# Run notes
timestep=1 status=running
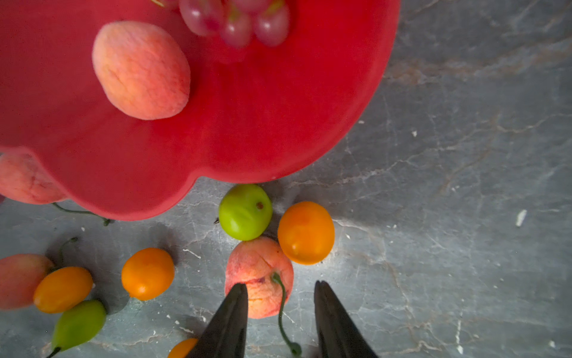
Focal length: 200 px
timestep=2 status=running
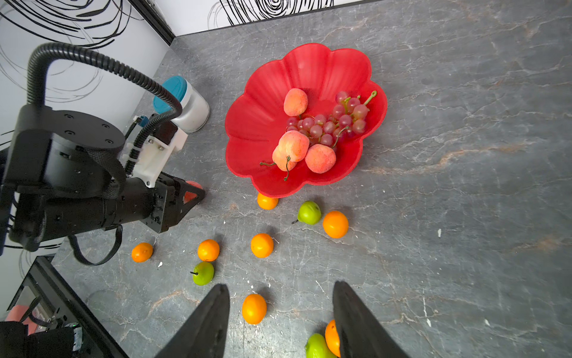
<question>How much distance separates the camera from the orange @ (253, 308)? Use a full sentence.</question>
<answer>The range from the camera to the orange @ (253, 308) is 25.2 centimetres.</answer>
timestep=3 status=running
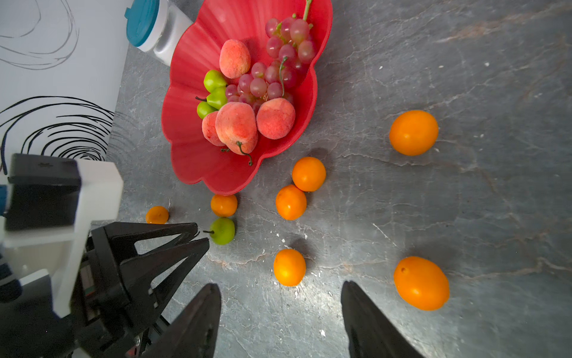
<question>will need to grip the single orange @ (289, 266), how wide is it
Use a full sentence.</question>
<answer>The true width of the single orange @ (289, 266) is 3.1 centimetres.</answer>
